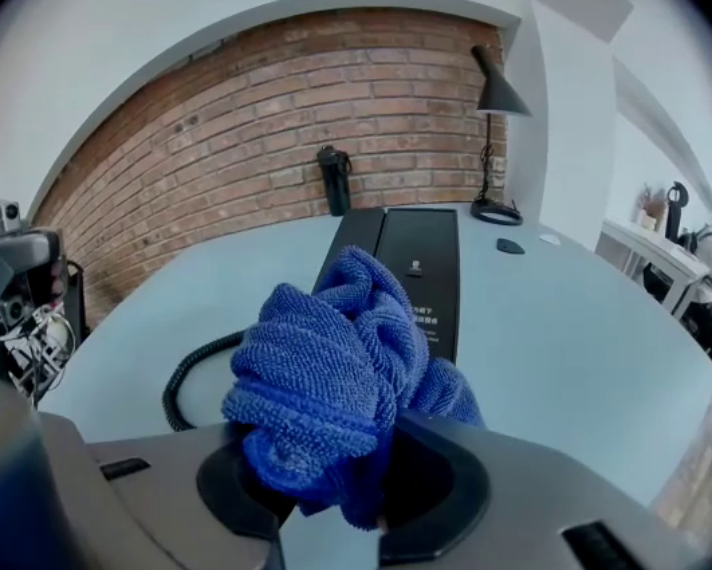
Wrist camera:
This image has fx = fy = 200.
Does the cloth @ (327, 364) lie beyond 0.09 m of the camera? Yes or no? No.
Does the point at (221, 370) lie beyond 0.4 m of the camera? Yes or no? No.
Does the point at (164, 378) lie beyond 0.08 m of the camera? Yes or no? Yes.
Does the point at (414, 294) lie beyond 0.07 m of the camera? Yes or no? Yes.
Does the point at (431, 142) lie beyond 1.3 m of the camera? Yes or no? No.
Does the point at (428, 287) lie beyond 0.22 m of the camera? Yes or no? No.
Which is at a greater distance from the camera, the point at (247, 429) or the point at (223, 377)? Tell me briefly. Farther: the point at (223, 377)
